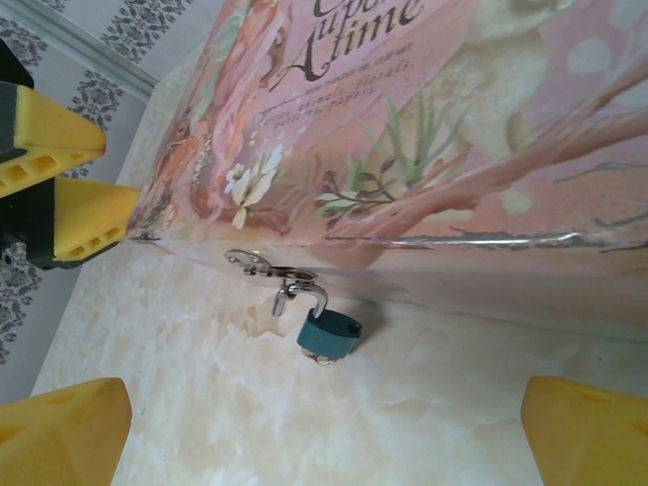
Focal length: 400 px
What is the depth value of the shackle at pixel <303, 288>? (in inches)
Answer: 6.3
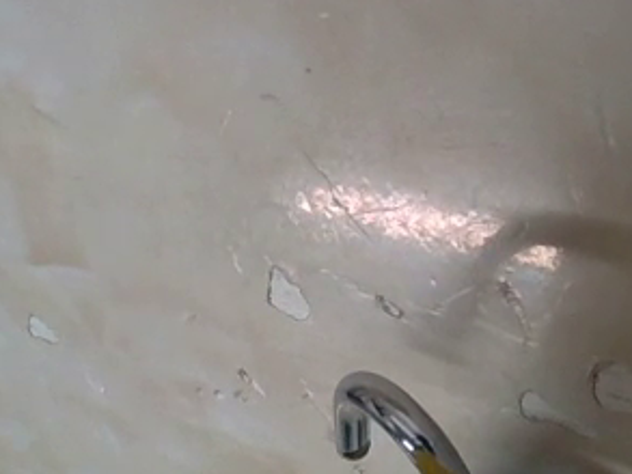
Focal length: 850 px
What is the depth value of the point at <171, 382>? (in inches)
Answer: 5.5
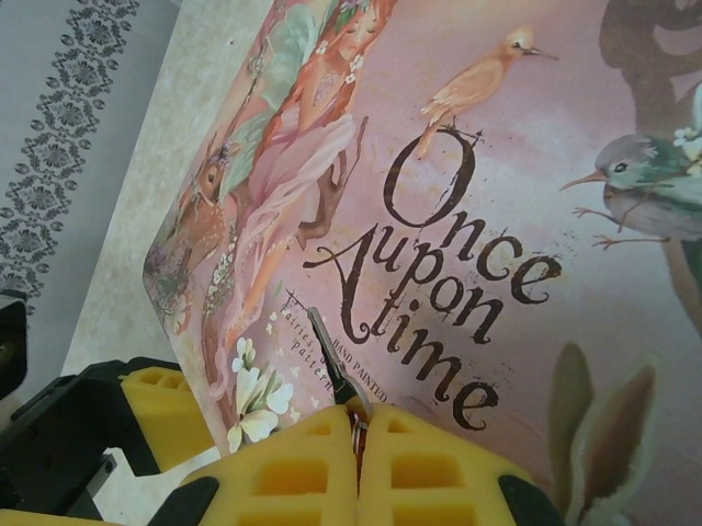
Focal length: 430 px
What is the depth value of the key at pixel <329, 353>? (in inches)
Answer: 4.5
